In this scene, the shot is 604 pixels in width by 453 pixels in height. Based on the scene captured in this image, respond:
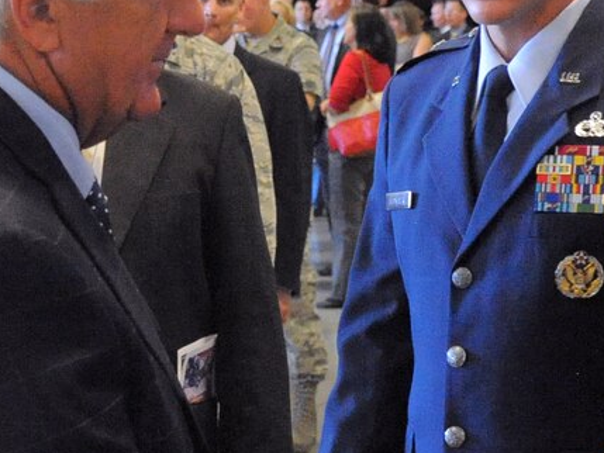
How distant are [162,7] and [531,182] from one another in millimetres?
664

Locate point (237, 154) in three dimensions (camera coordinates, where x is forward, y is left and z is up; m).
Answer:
(2.20, 0.10, 0.12)

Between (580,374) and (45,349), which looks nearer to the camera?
(45,349)

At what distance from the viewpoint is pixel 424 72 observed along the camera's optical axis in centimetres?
202

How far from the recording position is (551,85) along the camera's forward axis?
1786 millimetres

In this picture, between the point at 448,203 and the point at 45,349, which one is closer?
the point at 45,349

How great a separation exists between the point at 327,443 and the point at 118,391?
2.75 ft

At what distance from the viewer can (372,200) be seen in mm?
1984

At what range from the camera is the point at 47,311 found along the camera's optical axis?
1090 millimetres

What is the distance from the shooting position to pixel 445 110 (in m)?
1.90

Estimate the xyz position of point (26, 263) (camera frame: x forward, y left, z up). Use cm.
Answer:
(108, 21, -3)

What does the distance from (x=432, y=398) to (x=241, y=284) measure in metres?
0.47

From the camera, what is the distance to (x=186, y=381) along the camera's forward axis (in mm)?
2089

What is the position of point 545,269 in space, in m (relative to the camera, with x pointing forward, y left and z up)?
(1.71, -0.32, -0.06)

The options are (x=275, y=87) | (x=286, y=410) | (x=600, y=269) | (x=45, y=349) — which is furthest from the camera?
(x=275, y=87)

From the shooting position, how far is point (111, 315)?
1.15 m

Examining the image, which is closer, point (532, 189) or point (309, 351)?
point (532, 189)

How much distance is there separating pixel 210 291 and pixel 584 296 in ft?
2.30

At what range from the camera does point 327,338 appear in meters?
6.69

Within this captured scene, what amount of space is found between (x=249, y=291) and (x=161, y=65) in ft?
2.92

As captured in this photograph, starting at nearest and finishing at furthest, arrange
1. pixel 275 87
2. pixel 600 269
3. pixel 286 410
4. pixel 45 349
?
pixel 45 349 < pixel 600 269 < pixel 286 410 < pixel 275 87

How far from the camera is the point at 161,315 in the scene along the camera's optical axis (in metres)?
2.10

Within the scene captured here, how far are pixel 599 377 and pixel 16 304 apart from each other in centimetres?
89
